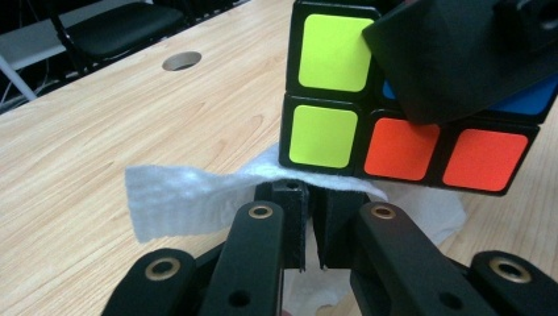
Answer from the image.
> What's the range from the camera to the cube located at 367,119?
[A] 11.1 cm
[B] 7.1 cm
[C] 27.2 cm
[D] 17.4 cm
[B] 7.1 cm
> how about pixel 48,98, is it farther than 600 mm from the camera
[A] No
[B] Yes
[A] No
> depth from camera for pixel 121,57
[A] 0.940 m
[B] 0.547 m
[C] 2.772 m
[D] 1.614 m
[A] 0.940 m
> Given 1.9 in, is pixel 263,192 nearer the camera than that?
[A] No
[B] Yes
[A] No
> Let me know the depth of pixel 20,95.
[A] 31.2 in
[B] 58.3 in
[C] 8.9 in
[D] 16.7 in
[B] 58.3 in
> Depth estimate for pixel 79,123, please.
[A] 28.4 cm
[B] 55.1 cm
[A] 28.4 cm
